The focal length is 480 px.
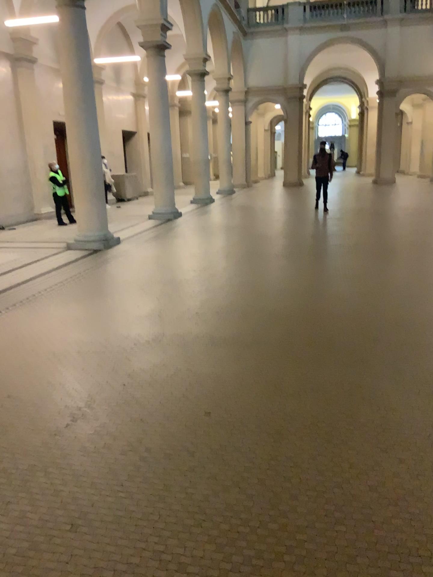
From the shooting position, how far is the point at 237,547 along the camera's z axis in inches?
75.7

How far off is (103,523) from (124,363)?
171 cm

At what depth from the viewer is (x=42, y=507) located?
85.3 inches

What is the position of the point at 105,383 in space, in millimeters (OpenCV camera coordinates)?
(-770, 710, 3375)

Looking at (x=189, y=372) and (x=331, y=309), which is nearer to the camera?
(x=189, y=372)

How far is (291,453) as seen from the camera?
2496mm

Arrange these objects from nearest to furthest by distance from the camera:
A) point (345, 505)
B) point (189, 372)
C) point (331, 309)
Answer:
point (345, 505), point (189, 372), point (331, 309)

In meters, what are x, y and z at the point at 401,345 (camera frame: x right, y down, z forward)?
(1.48, 0.50, 3.83)

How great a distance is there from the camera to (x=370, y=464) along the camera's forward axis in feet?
7.82

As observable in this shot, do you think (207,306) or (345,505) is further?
(207,306)

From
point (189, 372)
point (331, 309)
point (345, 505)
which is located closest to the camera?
point (345, 505)

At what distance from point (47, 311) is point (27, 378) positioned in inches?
62.6

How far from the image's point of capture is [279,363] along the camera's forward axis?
3.60m

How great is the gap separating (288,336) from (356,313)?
0.86 metres

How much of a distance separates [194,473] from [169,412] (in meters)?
0.63

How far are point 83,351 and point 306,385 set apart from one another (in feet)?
6.03

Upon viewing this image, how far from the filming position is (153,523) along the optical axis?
2059 mm

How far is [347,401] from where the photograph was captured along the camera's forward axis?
2998 mm

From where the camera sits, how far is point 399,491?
7.19 feet

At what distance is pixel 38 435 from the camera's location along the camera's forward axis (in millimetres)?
2740

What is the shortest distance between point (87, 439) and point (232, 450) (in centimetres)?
82

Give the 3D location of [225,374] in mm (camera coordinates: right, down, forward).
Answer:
(72, 663, 3459)
